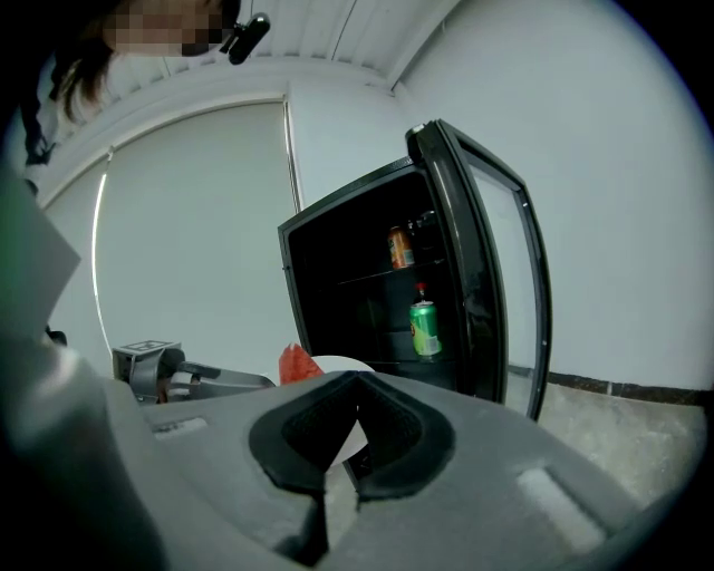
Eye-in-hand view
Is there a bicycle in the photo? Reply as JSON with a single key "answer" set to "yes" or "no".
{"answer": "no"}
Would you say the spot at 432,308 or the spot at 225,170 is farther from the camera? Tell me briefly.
the spot at 225,170
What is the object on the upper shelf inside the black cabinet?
It is an orange drink can.
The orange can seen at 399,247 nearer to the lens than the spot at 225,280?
Yes.
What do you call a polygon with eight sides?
A polygon with eight sides is called an octagon.
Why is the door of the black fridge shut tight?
The door of the black fridge is not shut; it is standing open.
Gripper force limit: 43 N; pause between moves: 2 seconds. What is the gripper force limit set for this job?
The gripper force limit is 43 N.
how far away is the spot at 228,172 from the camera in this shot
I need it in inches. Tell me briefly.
Around 30.7 inches.
